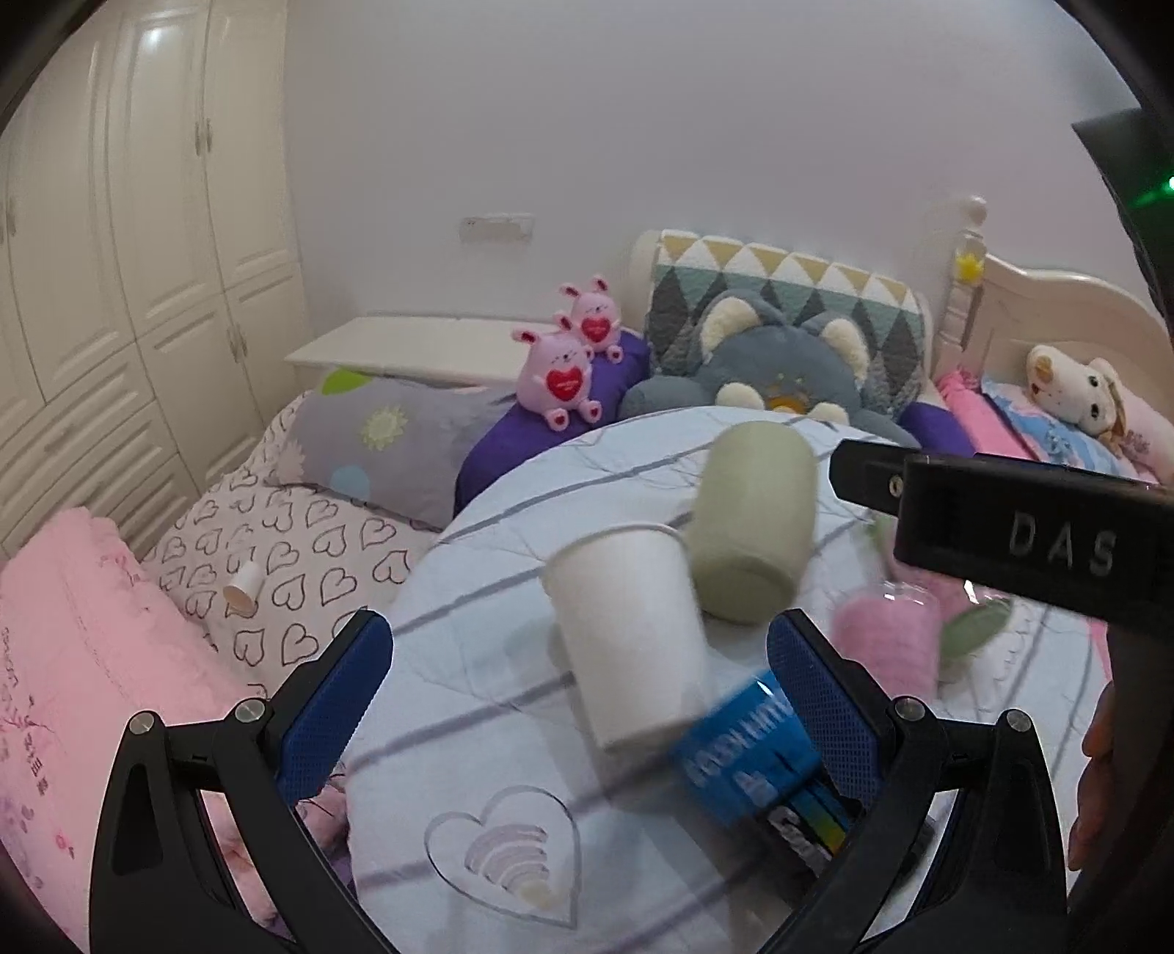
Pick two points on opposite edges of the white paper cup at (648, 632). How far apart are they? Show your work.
Actual size ≈ 5.7 cm
Endpoints: (567, 653), (700, 620)
Apparent size = √((700 - 567)² + (653 - 620)²) = 137 px
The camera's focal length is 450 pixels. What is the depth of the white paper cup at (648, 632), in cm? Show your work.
Depth = focal length × actual size / apparent size = 450 × 5.7 / 137 = 18.7 cm
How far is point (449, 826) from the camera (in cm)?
14.5
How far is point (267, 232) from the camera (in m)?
1.207
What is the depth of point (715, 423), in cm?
39.9
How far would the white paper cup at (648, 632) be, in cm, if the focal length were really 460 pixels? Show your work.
Depth = focal length × actual size / apparent size = 460 × 5.7 / 137 = 19.1 cm
